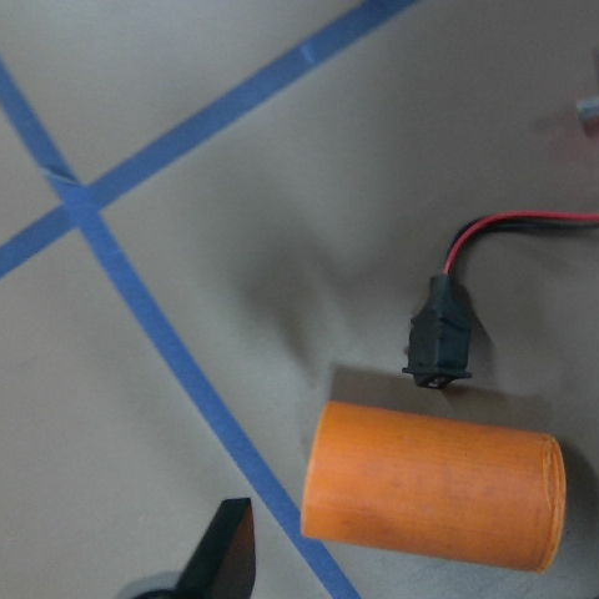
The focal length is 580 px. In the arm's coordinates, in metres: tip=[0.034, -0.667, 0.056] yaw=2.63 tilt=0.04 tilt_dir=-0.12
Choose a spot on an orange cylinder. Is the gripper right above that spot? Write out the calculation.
Orange cylinder: at (433, 484)
Spot straight below the gripper: (422, 472)
Error right in the picture ≈ 0.004 m
Error up in the picture ≈ -0.003 m
Picture right, in the arm's axes = (cos(yaw), sin(yaw)) = (cos(2.63), sin(2.63)) = (-0.872, 0.490)
Picture up, in the arm's axes = (-sin(yaw), cos(yaw)) = (-0.490, -0.872)
Move = error right × picture right + error up × picture up = 0.004 × (-0.872, 0.490) + (-0.003) × (-0.490, -0.872) = (-0.002, 0.005) m
New position = tip + move = (0.034, -0.667) + (-0.002, 0.005) = (0.032, -0.662) m
Length of the move = √((-0.002)² + 0.005²) = 0.005 m
Lined up (within 0.02 m)? 0.005 < 0.02, so yes
